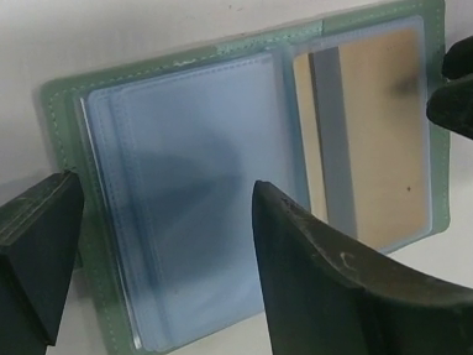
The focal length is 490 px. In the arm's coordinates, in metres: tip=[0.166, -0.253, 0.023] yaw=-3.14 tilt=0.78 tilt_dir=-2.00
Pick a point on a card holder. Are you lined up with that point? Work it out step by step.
Card holder: pixel (311, 106)
Going straight down, the gripper lands at: (150, 175)
Gap right in the picture: about 0.062 m
Gap up in the picture: about 0.020 m
Picture right, in the arm's axes = (cos(yaw), sin(yaw)) = (cos(-3.14), sin(-3.14)) = (-1.000, -0.002)
Picture up, in the arm's axes = (-sin(yaw), cos(yaw)) = (0.002, -1.000)
Move = gap right * picture right + gap up * picture up = 0.062 * (-1.000, -0.002) + 0.020 * (0.002, -1.000) = (-0.062, -0.020) m
Target = tip + move = (0.166, -0.253) + (-0.062, -0.020) = (0.104, -0.273) m
Distance to move = sqrt((-0.062)^2 + (-0.020)^2) = 0.065 m
Lined up (within 0.02 m)? 0.065 >= 0.02, so no
